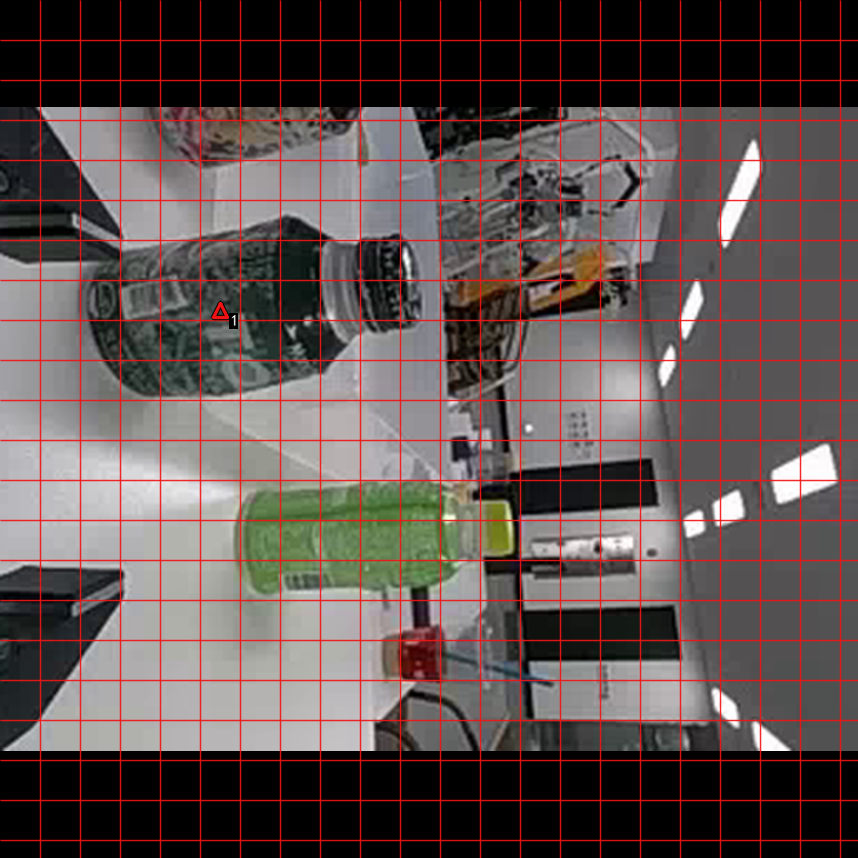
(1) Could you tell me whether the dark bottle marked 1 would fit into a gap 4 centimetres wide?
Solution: No
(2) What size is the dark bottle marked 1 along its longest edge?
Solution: 13.7 centimetres
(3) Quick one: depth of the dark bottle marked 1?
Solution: 23.0 centimetres
